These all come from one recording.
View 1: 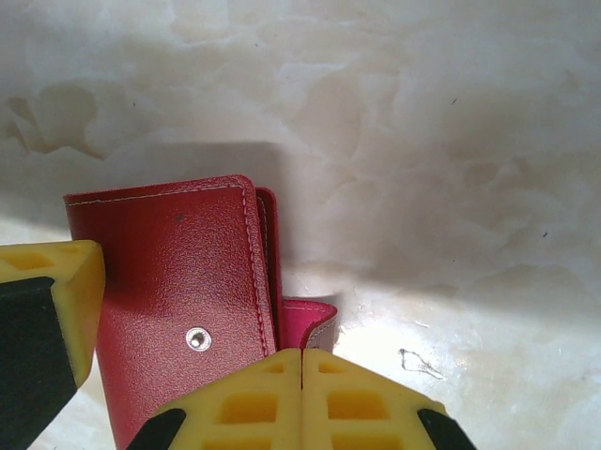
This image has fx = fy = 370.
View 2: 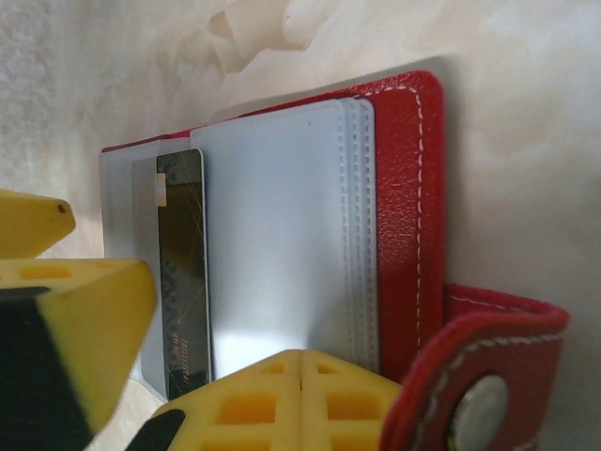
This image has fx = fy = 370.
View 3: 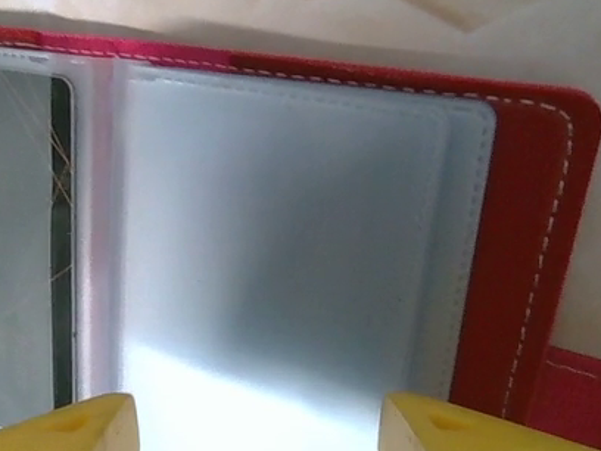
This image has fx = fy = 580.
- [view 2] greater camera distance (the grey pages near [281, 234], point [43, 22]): point [43, 22]
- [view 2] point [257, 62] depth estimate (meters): 0.11
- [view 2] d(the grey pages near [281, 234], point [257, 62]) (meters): 0.05
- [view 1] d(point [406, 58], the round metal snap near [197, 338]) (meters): 0.11
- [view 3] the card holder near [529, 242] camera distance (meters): 0.09
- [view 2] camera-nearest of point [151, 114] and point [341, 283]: point [341, 283]
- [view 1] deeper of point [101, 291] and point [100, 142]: point [100, 142]
